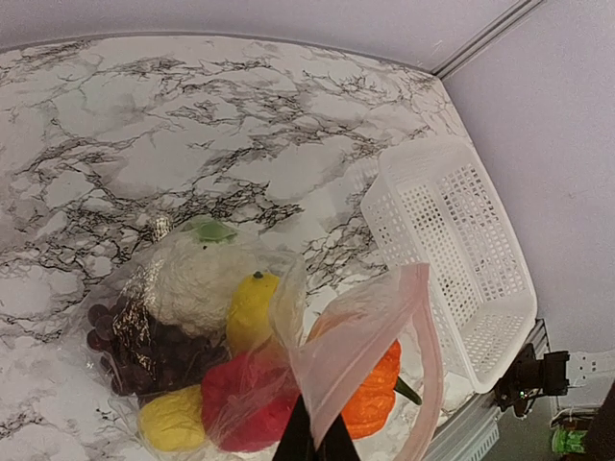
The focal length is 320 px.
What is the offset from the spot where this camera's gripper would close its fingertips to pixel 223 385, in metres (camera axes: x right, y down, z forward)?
(-0.063, 0.049, 0.109)

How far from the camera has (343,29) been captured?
1.799 ft

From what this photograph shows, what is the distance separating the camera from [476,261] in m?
0.559

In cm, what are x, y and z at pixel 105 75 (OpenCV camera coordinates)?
(-27.7, -21.5, 33.4)

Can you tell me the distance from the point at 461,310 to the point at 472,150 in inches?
11.03

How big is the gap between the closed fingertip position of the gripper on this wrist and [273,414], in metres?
0.103

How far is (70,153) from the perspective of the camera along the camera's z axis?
292 millimetres

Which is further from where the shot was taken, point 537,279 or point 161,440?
point 537,279

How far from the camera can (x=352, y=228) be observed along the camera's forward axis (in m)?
0.455

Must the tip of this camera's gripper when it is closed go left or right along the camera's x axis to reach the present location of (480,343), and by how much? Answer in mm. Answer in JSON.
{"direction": "right", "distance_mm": 266}

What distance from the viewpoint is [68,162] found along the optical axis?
0.288m

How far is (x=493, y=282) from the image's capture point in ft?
1.770

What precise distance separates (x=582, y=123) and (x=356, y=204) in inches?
23.02

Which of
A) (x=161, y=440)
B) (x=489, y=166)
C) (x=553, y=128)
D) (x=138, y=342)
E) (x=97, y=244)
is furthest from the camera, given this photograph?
(x=489, y=166)

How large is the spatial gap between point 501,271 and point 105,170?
63.1cm

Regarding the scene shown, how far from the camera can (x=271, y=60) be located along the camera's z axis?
0.482m

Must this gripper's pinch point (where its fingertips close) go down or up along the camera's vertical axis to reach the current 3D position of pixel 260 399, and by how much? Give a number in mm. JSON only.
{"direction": "down", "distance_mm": 47}

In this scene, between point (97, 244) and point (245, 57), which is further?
point (245, 57)

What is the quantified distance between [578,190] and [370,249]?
0.553 metres

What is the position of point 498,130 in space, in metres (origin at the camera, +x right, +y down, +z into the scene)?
(0.473, -0.274, 0.710)

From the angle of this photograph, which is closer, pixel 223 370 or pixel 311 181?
pixel 223 370

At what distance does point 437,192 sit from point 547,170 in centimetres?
33.7

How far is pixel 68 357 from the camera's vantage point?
0.239 meters

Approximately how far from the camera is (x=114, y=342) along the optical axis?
0.237 meters

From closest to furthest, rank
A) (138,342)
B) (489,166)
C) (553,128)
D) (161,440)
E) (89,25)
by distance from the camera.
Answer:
(161,440) → (138,342) → (89,25) → (553,128) → (489,166)

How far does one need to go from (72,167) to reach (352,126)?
42.2 centimetres

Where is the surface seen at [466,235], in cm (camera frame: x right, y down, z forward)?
(28.5, -0.3, 56.0)
